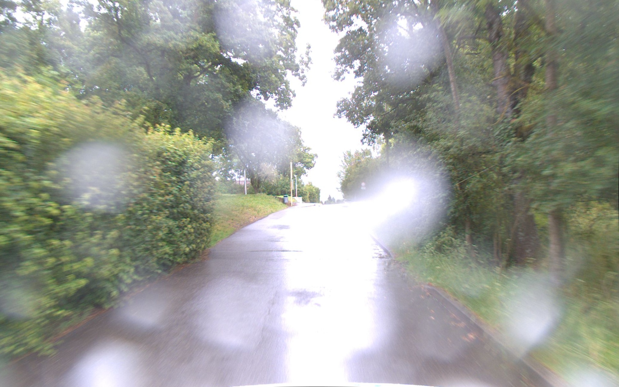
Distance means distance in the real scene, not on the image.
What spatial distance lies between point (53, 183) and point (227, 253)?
25.8ft

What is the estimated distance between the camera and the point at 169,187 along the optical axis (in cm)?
895

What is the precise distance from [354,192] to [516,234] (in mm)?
69541

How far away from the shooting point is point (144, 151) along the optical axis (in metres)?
8.24

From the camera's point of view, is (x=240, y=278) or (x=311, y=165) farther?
(x=311, y=165)

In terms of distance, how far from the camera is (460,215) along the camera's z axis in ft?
34.2

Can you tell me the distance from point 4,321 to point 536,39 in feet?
21.6

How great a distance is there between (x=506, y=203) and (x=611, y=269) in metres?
2.96

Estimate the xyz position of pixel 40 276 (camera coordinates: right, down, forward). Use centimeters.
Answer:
(-256, 77, 487)

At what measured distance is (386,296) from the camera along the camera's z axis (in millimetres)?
7552

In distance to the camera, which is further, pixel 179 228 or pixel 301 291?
pixel 179 228

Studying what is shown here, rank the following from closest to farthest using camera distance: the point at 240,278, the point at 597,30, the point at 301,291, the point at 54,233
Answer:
the point at 54,233 < the point at 597,30 < the point at 301,291 < the point at 240,278

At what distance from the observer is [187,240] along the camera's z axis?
412 inches

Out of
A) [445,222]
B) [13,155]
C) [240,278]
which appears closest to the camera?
[13,155]

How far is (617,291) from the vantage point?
267 inches

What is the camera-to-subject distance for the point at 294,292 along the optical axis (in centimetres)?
773

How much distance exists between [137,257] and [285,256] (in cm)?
501

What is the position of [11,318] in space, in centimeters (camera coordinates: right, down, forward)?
(-255, 103, 438)

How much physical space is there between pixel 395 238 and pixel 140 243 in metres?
8.63

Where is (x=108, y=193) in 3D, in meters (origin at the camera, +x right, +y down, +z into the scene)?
(-2.50, 0.04, 6.32)

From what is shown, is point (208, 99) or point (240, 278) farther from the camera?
point (208, 99)

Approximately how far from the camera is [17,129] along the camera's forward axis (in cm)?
455

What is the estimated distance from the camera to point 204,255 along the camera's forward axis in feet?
39.9
